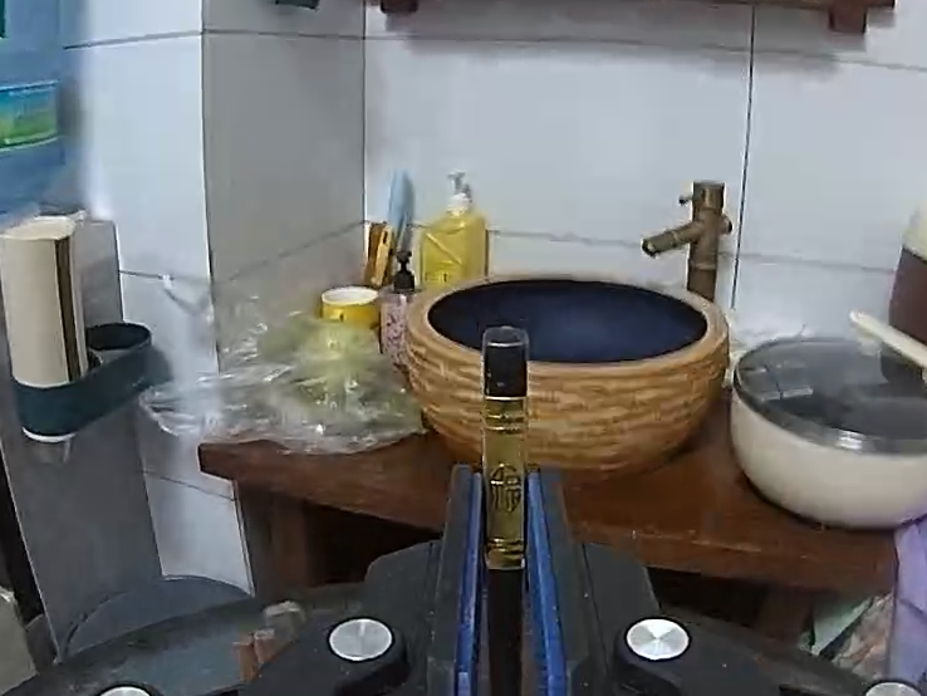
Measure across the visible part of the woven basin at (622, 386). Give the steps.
True size ≈ 34.2 cm
Opposite edges: (409, 358), (719, 387)
Size in pixels = sqrt((719 - 409)^2 + (387 - 358)^2) = 311 px
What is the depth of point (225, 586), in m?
0.997
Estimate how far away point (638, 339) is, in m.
1.010
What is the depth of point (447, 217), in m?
1.148
